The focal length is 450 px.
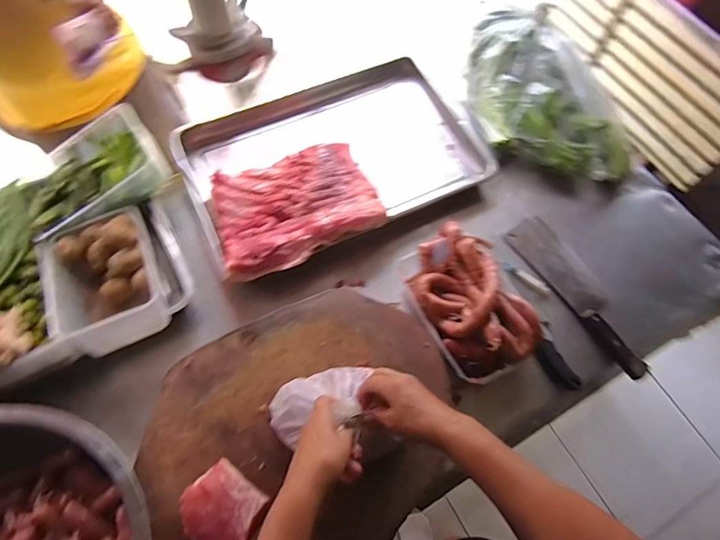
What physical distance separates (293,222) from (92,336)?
365 millimetres

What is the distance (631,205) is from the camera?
2.950 feet

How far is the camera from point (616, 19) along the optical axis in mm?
1334

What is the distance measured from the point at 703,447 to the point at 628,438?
0.854 ft

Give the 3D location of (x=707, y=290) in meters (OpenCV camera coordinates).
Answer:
(0.694, 0.041, 0.851)

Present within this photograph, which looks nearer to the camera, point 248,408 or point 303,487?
point 303,487

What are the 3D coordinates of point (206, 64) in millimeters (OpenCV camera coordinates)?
(-178, -238, 544)

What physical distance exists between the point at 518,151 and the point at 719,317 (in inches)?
41.91

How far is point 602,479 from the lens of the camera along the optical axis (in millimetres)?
1217

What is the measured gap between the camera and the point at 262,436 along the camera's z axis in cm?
65.3

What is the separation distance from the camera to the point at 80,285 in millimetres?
793

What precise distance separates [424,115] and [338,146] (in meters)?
0.230

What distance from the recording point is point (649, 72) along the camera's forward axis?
1315 millimetres

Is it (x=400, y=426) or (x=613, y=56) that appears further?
(x=613, y=56)

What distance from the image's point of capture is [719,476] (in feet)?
4.024

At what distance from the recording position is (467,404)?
74.3 cm

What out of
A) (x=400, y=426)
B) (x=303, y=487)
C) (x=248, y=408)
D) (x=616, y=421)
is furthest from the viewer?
(x=616, y=421)

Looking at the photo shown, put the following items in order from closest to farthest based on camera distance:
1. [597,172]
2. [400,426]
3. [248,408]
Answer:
[400,426] < [248,408] < [597,172]

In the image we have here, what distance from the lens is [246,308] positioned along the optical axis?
79.5 cm

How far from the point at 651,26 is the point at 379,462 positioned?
56.15 inches

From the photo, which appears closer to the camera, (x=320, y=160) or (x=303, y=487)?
(x=303, y=487)

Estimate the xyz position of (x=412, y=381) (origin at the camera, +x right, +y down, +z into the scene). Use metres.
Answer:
(0.065, 0.137, 0.538)

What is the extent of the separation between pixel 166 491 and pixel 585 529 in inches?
20.54
